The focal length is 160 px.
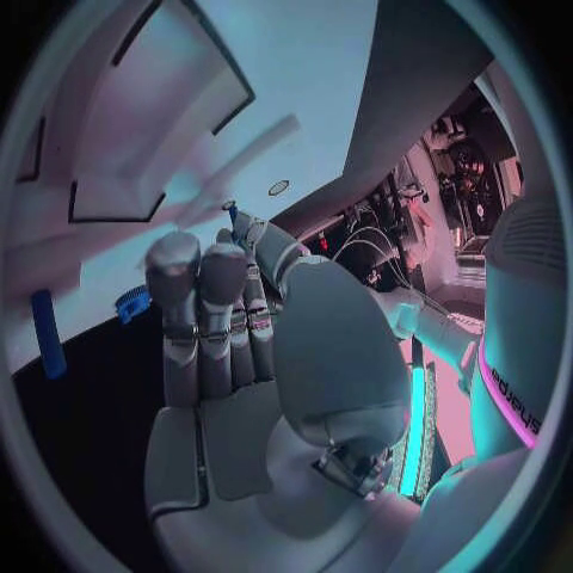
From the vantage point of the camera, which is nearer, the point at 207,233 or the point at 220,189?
the point at 220,189

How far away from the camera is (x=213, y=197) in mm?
106

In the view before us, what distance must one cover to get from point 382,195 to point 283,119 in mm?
579

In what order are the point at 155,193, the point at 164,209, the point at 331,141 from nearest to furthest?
the point at 155,193 → the point at 164,209 → the point at 331,141

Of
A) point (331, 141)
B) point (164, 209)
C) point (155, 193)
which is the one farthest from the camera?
point (331, 141)

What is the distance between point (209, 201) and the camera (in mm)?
107

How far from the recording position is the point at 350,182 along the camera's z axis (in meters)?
0.27

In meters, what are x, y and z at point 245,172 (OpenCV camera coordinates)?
(-0.026, -0.065, 0.101)

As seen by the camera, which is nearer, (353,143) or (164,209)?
(164,209)

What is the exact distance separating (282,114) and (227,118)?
0.144 ft

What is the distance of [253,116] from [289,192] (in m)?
0.13

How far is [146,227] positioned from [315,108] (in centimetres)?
12.9

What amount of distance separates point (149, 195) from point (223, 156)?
4.5 centimetres

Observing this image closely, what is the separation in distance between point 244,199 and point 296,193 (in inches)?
3.60

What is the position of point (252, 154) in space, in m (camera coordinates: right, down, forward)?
(-0.019, -0.068, 0.088)

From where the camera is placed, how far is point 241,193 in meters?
0.12

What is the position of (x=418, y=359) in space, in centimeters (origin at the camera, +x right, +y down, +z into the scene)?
(50.2, 21.7, 44.7)

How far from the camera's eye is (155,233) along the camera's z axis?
10.0 centimetres

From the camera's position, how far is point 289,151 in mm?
105

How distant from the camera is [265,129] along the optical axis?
75 millimetres

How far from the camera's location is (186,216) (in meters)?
0.11

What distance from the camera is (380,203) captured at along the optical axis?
52.8 centimetres
